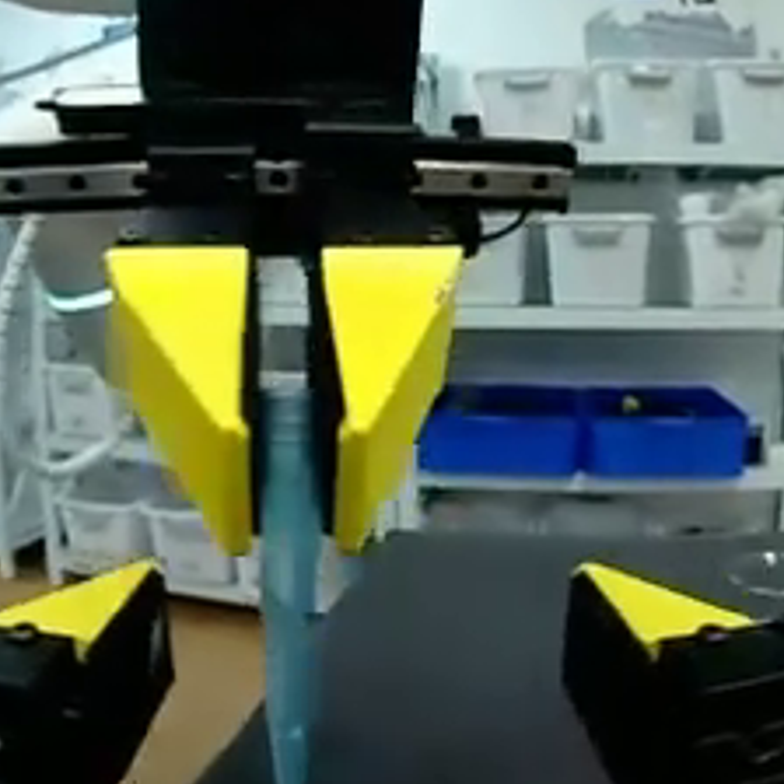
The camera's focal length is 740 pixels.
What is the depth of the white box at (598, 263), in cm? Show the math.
Real size ≈ 22.9 cm
Edges: (598, 215), (598, 306)
Size in pixels = 306 - 215 = 91 px
Distance from the camera = focal length × real size / size in pixels = 740 × 22.9 / 91 = 186.2 cm
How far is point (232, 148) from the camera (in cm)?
15.2
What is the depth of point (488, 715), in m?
0.375
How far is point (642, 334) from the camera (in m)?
2.281
